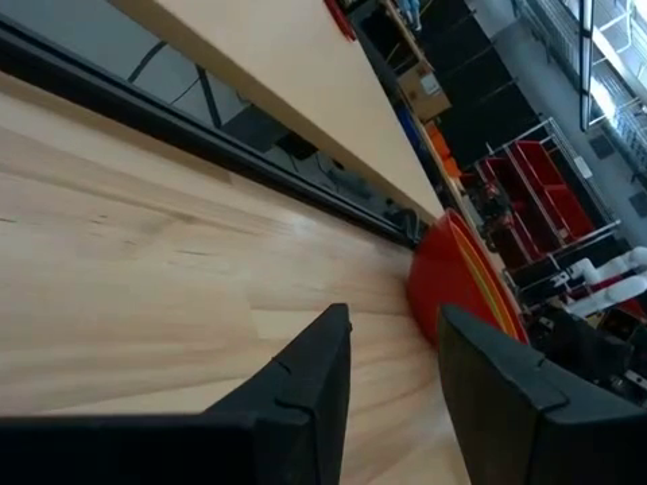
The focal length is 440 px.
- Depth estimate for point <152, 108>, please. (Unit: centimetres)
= 32.2
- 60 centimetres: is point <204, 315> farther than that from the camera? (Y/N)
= N
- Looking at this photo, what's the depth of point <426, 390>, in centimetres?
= 51.4
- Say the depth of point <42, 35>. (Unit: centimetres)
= 27.1
